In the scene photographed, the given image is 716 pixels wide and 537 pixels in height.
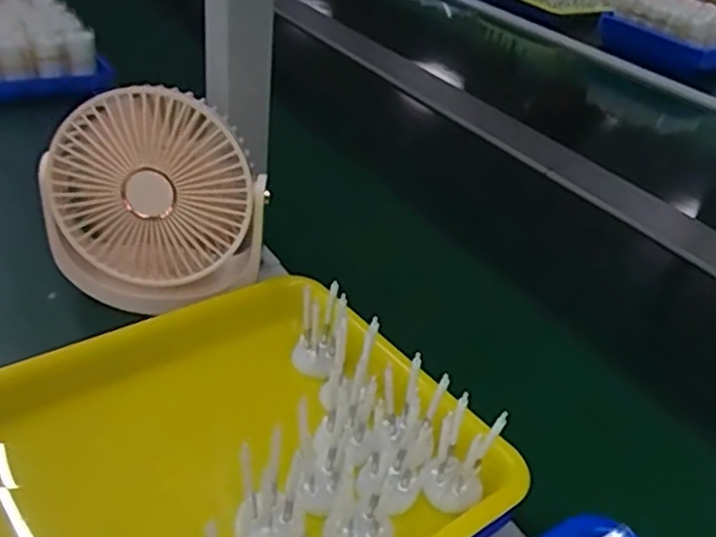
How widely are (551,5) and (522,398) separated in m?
0.94

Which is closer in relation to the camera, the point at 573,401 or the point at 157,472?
the point at 157,472

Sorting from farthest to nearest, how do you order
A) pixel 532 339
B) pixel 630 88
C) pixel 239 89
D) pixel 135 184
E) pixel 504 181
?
1. pixel 630 88
2. pixel 532 339
3. pixel 504 181
4. pixel 239 89
5. pixel 135 184

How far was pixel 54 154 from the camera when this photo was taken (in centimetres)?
48.5

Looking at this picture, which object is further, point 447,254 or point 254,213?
point 447,254

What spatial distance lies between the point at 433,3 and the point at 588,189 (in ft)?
3.57

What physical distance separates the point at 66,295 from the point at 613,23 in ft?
3.91

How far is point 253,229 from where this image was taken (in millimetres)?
524

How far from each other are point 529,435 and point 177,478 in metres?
0.70

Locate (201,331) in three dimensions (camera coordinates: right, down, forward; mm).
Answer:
(-110, 44, 478)

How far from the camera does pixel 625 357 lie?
103.9 cm

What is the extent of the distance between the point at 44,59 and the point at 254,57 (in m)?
0.40

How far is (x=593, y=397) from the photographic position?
1.06 meters

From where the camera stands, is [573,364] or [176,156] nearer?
[176,156]

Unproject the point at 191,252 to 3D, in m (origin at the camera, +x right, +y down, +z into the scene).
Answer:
(-0.136, -0.013, 0.554)

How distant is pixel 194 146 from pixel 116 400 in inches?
7.53

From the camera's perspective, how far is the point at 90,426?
1.506ft

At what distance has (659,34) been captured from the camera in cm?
128.0

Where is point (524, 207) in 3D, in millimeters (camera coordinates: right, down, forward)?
(223, -82, 912)

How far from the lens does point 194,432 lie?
50.1 centimetres

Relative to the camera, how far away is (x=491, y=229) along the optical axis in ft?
2.99

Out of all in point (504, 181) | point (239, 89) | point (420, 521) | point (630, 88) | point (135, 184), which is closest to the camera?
point (420, 521)

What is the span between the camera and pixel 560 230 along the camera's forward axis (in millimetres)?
946
